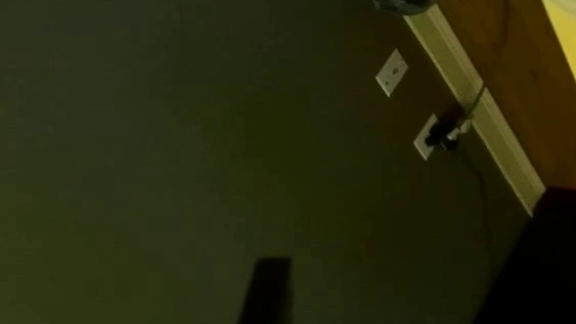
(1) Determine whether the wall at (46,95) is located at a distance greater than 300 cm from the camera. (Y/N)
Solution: N
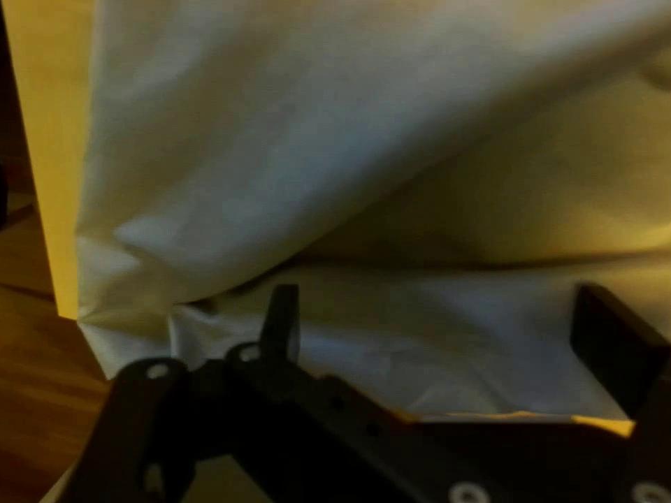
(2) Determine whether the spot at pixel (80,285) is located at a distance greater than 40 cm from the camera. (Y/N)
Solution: N
